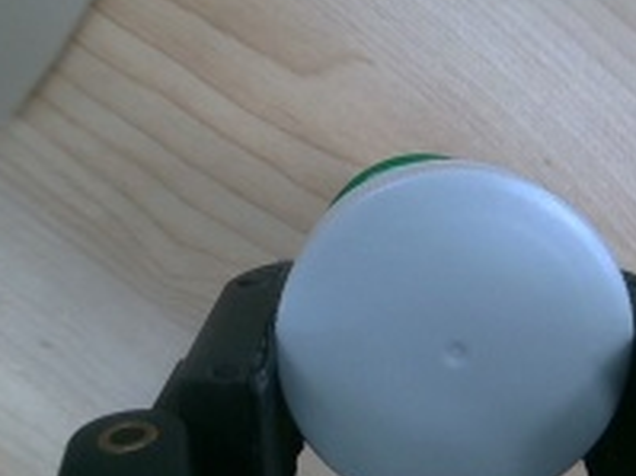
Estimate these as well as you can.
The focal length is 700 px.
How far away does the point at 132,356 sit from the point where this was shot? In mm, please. 192 millimeters.
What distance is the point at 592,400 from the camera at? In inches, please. 3.1 inches.
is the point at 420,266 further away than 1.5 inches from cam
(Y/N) Y.
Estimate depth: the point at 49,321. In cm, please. 19.3 centimeters.
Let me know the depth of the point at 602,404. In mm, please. 80 millimeters.
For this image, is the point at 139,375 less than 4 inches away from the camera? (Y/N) N.
